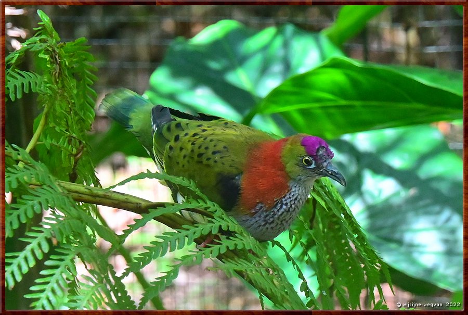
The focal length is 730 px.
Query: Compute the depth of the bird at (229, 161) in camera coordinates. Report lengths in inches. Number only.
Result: 22.0
